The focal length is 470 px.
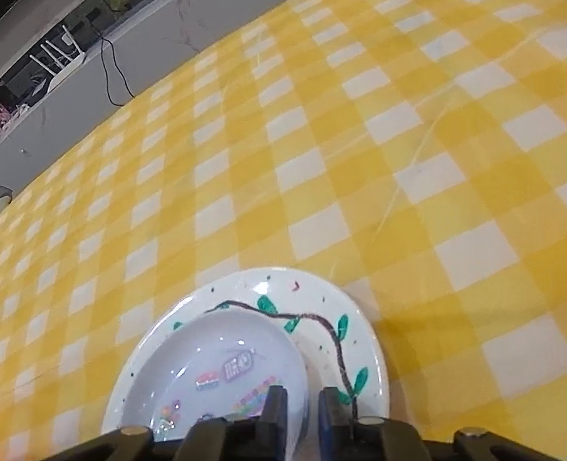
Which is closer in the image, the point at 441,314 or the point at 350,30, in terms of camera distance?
the point at 441,314

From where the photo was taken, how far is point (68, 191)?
1.670 ft

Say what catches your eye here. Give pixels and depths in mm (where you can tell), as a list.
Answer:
- large plate (348, 341)
- small plate (216, 366): 188 mm

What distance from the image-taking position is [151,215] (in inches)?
14.40

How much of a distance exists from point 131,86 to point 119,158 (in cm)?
131.9

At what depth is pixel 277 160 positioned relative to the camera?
32.2 centimetres

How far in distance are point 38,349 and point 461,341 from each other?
1.065 ft

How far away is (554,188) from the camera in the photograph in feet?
0.662

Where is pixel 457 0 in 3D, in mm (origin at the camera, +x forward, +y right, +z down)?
(352, 145, -202)

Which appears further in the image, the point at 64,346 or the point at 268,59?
the point at 268,59

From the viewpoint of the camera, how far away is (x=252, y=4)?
153.0 cm

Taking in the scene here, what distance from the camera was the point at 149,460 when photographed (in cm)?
8.3

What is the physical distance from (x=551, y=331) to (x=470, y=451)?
113 millimetres

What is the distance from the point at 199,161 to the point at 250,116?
0.182ft

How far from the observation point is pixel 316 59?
0.395 metres

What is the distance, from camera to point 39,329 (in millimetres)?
359

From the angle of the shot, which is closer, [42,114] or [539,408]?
[539,408]

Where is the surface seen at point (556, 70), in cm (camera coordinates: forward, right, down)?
(24.8, 16.8, -10.6)
